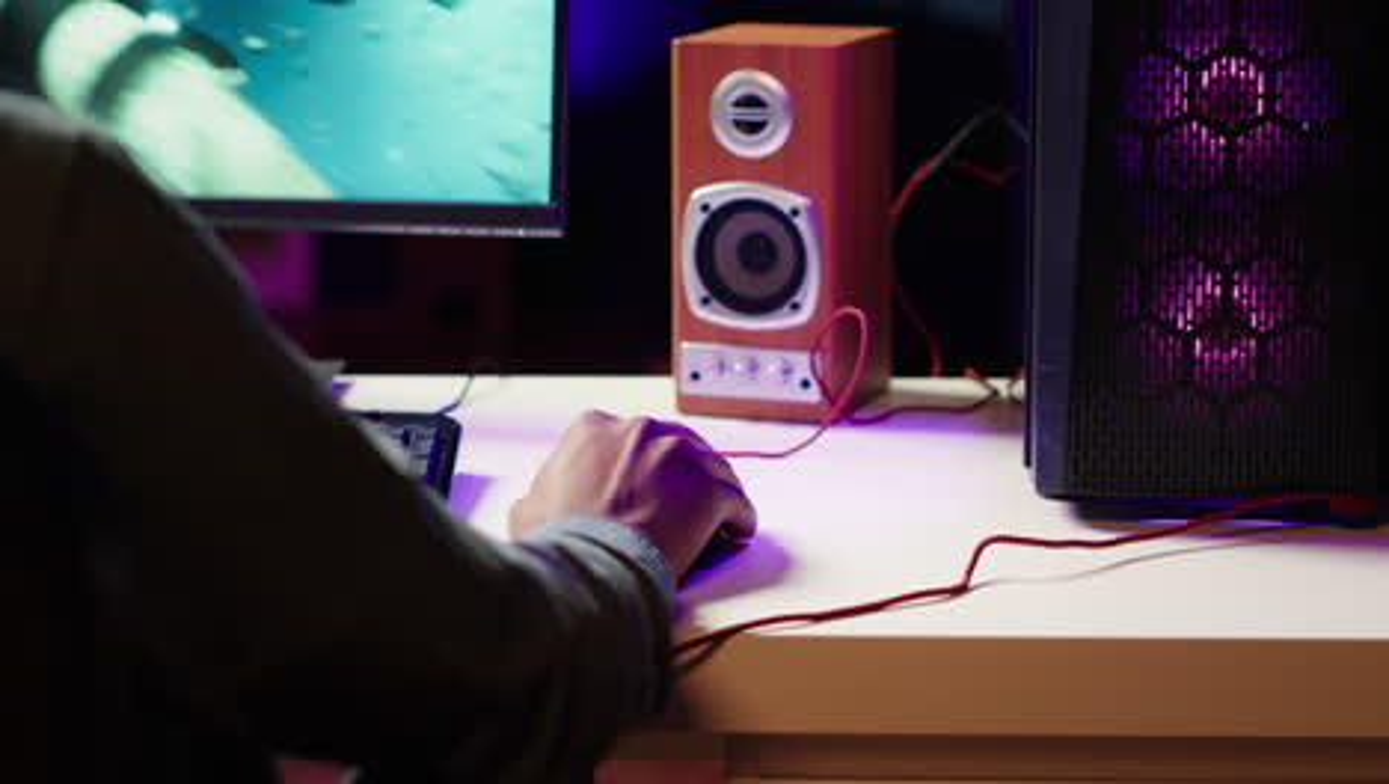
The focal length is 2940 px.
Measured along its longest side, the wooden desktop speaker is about 0.24 m.
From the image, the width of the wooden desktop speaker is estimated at 0.13 m.
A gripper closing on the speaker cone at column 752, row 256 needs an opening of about 0.07 m.
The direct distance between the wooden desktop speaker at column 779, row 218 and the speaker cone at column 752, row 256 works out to 0.03 m.
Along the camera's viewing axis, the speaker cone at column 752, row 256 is 1.77 m out.
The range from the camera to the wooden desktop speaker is 1.76 m.
